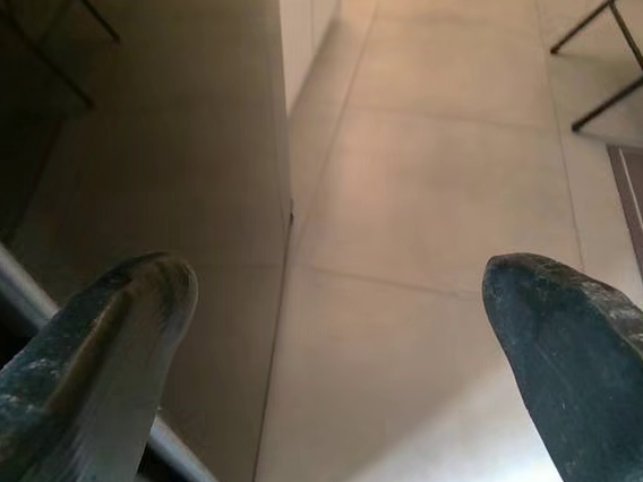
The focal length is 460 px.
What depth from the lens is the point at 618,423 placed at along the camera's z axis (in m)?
0.065

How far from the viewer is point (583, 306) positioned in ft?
0.237

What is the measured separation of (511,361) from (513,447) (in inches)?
29.77

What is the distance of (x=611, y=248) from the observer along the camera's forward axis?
944mm

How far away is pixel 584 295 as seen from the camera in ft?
0.241

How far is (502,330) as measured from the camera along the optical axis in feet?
0.317

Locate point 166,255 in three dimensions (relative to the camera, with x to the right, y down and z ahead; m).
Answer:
(-0.033, 0.003, 0.098)

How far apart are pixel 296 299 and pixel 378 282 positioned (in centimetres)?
16.7

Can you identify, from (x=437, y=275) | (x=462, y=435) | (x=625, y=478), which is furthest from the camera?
(x=437, y=275)

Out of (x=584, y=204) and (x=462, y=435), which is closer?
(x=462, y=435)

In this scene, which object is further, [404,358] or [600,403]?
[404,358]

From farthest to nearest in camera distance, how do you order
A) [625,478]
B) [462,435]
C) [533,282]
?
1. [462,435]
2. [533,282]
3. [625,478]

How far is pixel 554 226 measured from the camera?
980mm

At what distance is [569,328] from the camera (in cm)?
7.4

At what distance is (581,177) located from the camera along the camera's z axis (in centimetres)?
107.5

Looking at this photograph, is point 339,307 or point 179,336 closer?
point 179,336

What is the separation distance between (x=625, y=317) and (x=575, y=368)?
0.011 m

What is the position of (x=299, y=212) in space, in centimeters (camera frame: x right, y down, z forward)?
(-4.8, -6.4, 101.0)

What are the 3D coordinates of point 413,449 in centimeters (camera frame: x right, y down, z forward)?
(14.8, 33.5, 72.9)

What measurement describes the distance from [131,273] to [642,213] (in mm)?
1183

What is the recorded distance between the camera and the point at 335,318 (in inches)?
33.82

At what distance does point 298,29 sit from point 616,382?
2.726 ft

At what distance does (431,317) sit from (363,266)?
0.166 metres
